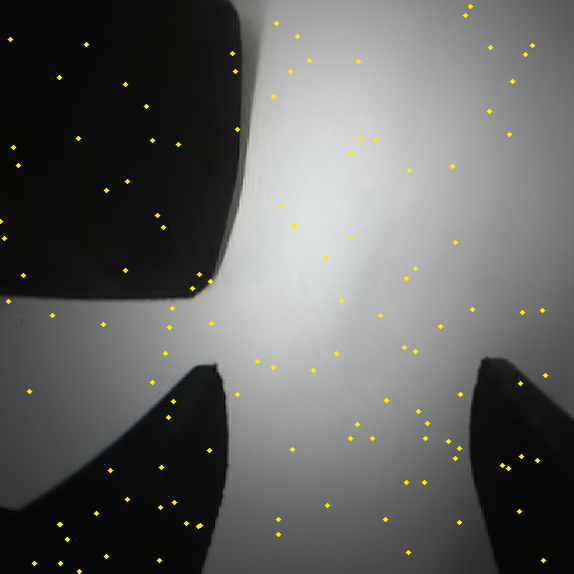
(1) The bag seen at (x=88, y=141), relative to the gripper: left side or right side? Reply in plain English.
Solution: left
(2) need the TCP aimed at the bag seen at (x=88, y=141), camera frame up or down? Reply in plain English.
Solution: Up from the camera's view.
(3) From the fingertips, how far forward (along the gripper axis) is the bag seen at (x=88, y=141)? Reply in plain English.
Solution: It's 116 mm.
